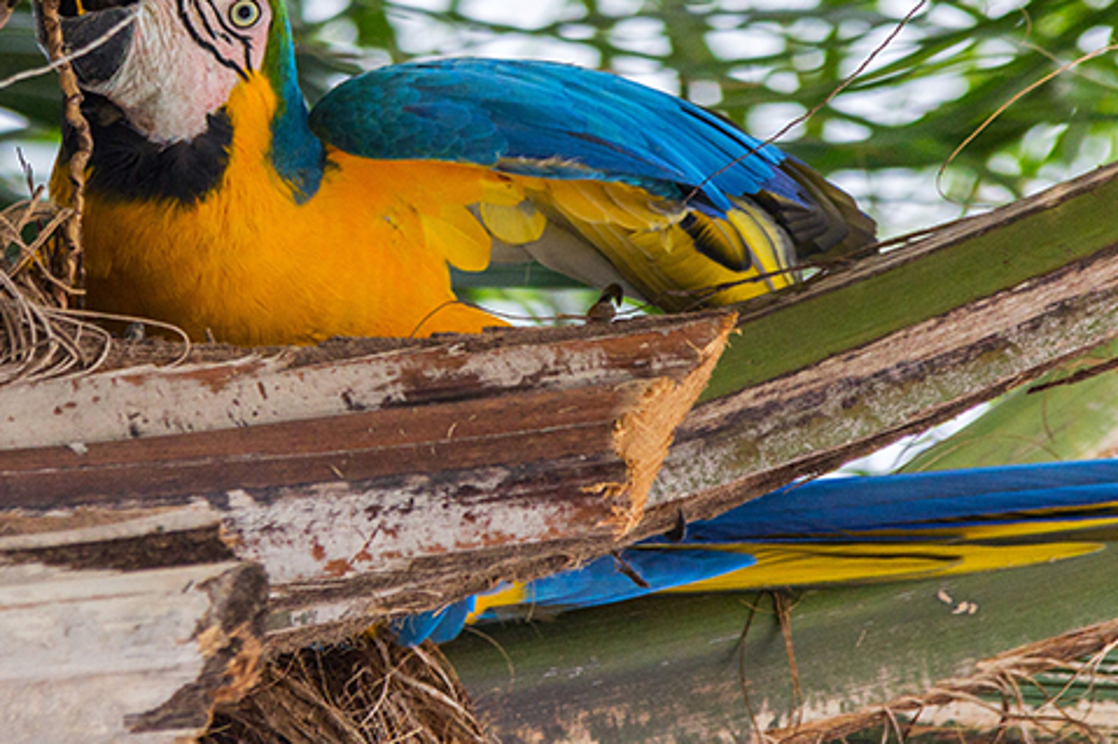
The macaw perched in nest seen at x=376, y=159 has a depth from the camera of 89.7 centimetres.
